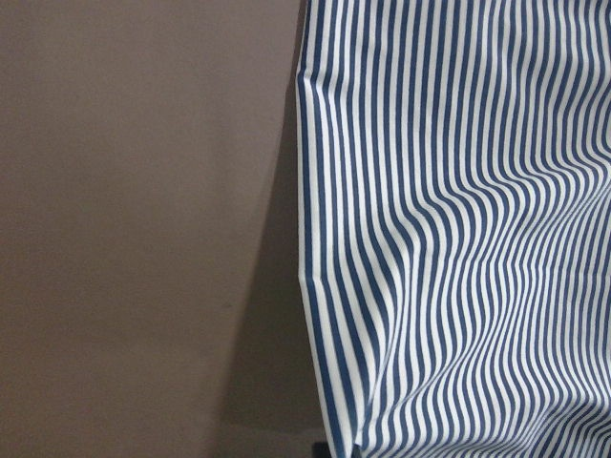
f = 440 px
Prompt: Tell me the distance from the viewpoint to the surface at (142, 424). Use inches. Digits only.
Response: 7.8

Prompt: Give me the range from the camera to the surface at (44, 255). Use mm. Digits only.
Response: 186

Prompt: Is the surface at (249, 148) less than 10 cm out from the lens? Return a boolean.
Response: false

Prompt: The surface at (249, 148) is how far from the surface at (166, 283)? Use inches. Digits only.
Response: 2.8

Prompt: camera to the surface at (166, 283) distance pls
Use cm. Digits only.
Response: 19.7

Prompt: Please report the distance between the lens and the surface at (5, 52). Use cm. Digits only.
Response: 18.0

